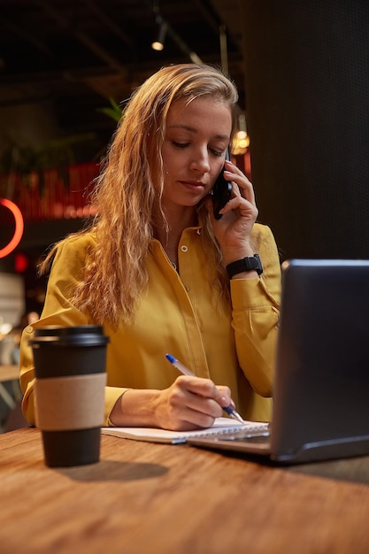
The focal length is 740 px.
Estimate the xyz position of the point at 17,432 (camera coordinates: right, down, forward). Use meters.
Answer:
(-0.36, 0.34, 1.59)

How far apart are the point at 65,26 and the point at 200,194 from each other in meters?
7.80

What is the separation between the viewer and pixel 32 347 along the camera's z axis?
1.10 meters

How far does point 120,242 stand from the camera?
6.31ft

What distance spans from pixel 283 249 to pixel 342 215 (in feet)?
0.79

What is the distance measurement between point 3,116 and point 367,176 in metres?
11.0

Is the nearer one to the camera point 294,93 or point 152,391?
point 152,391

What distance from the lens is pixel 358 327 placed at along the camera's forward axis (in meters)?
1.10

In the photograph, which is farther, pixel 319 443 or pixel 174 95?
pixel 174 95

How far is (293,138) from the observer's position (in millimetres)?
2486

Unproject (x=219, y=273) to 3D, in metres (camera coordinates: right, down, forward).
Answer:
(0.09, -0.01, 2.01)

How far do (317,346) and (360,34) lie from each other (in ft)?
5.36

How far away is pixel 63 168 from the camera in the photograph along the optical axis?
11.1 metres

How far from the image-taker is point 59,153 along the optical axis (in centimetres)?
1129

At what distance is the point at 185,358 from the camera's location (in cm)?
188

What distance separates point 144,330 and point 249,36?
1.32 m

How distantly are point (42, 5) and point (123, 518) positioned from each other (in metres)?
8.47

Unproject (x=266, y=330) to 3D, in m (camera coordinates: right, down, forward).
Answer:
(0.21, 0.14, 1.89)

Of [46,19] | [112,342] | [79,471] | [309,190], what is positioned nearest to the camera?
[79,471]

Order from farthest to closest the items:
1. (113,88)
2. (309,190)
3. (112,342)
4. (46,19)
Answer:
(113,88) > (46,19) > (309,190) > (112,342)

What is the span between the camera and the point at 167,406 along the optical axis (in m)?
1.41

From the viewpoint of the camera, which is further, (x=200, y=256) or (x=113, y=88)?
(x=113, y=88)

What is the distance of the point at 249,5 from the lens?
8.61 feet
